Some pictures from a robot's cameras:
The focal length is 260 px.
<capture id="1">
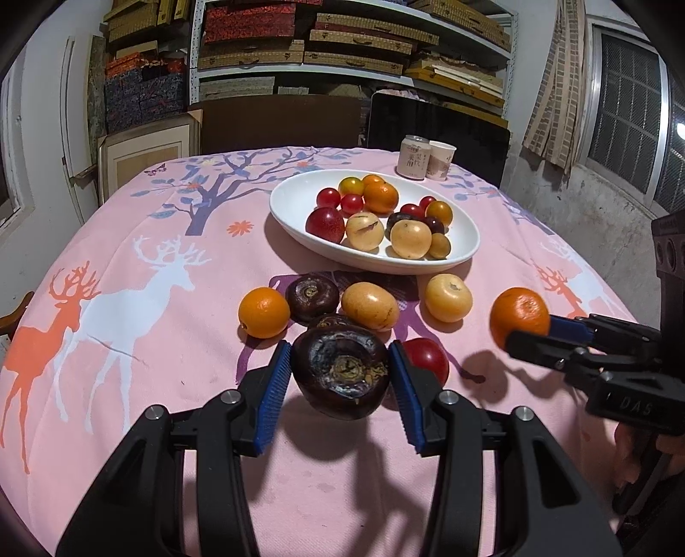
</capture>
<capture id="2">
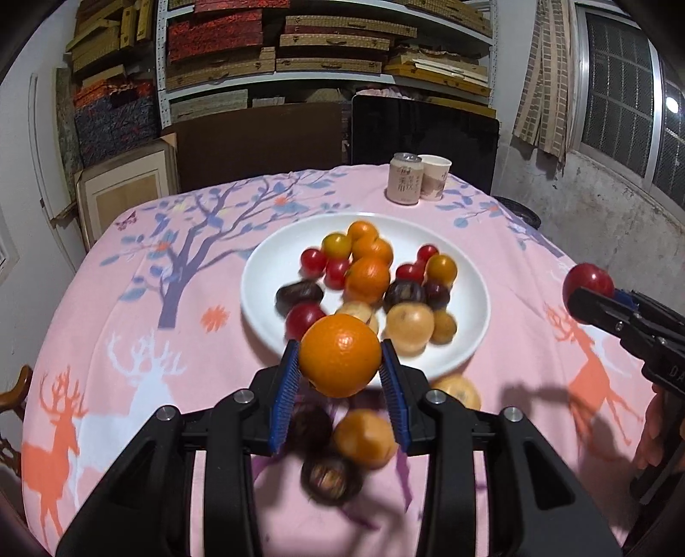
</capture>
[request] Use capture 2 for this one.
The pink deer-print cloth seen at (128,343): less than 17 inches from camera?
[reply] Yes.
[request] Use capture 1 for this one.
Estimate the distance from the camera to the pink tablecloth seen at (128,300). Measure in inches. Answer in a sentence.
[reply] Seen from the camera, the pink tablecloth seen at (128,300) lies at a depth of 7.1 inches.
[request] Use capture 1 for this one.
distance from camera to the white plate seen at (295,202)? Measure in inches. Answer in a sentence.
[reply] In camera coordinates, the white plate seen at (295,202) has a depth of 12.7 inches.
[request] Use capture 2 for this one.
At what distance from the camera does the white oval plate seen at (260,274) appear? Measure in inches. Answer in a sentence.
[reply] The z-distance from the camera to the white oval plate seen at (260,274) is 10.5 inches.
